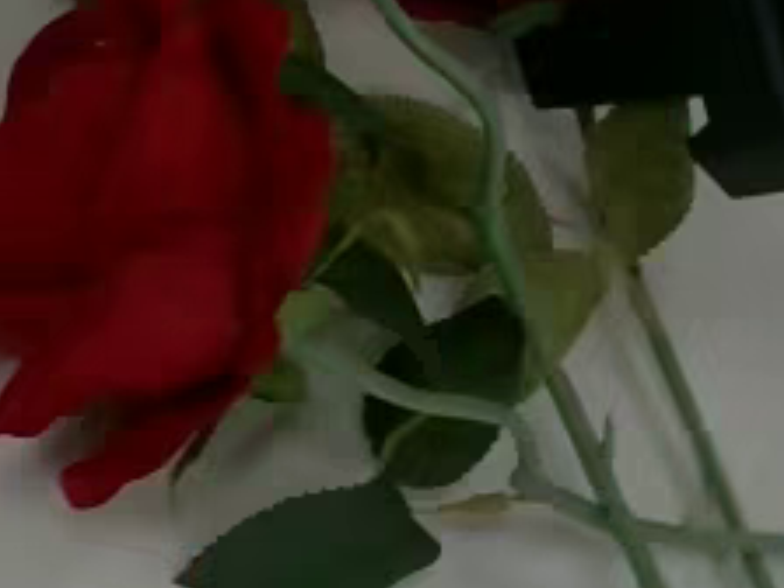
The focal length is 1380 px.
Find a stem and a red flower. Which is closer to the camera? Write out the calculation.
Stem: at (645, 313), depth: about 37.5 cm
Red flower: at (145, 201), depth: about 21.5 cm
Comparison: 21.5 < 37.5
Closer to the camera: red flower
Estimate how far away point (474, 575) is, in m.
0.32
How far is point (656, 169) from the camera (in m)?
0.33
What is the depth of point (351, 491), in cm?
28.5
